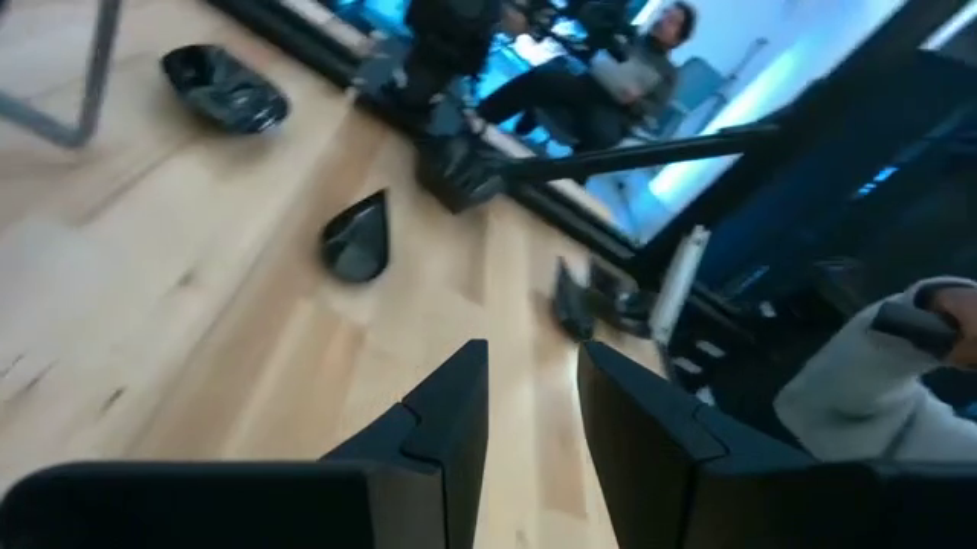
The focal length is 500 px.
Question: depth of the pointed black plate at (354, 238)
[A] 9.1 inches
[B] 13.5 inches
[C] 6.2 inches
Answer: [B] 13.5 inches

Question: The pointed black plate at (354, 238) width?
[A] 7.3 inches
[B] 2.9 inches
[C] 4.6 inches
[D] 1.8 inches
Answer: [D] 1.8 inches

